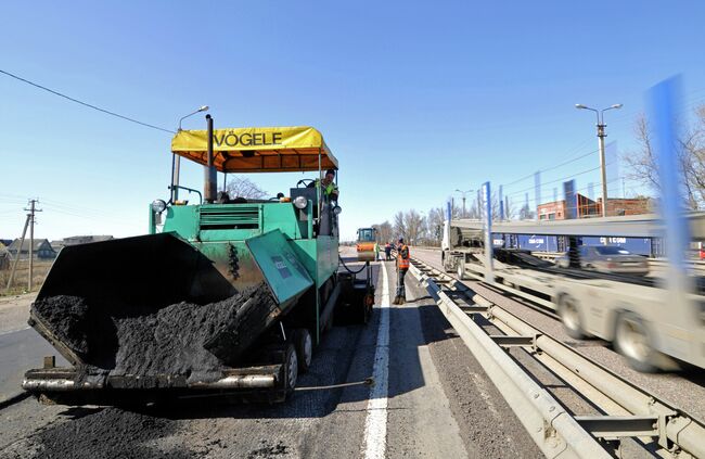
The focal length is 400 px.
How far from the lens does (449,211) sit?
16188mm

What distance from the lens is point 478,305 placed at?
771 centimetres

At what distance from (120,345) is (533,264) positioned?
34.7 feet

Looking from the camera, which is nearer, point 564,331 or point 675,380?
point 675,380

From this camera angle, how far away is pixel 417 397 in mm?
4211

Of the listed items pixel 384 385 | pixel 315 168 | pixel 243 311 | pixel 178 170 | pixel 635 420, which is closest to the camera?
pixel 635 420

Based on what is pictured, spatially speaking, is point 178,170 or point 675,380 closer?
point 675,380

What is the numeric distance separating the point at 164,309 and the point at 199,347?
77cm

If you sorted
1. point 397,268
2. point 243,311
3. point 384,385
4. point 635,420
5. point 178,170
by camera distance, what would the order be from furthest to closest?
point 397,268
point 178,170
point 384,385
point 243,311
point 635,420

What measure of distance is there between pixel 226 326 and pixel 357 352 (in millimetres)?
3030

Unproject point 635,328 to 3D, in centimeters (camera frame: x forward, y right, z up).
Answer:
(464, 331, -116)

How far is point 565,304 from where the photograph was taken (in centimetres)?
660

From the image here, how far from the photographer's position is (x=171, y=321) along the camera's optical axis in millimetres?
3902

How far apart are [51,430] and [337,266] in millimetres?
5051

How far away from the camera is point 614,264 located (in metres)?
7.62

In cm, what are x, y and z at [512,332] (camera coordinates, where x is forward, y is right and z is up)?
(568, 229, -148)

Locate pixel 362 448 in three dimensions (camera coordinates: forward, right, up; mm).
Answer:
(3180, 83, -1758)

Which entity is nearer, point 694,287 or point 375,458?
point 375,458

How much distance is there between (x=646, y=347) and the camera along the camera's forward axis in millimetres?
4465

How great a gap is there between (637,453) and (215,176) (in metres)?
5.72

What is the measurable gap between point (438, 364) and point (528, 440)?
2.14 meters

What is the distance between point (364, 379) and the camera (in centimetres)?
480

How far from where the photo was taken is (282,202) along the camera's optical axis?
547 cm
